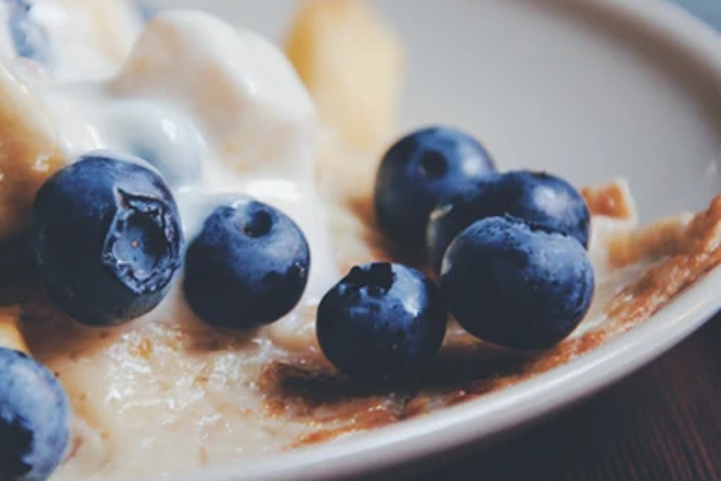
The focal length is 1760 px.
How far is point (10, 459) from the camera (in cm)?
14.3
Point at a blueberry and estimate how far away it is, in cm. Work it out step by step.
Pixel: (107, 239)
Edges: (101, 153), (112, 325)
Apparent span = sqrt((112 - 101)^2 + (325 - 153)^2) = 172 px
True span ≈ 1.5 cm
Distance = focal length * true span / apparent span = 1760 * 1.5 / 172 = 15.3 cm
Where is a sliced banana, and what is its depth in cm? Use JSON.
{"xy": [349, 66], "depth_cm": 22.1}
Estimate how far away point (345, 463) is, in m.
0.134
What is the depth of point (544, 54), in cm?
23.3
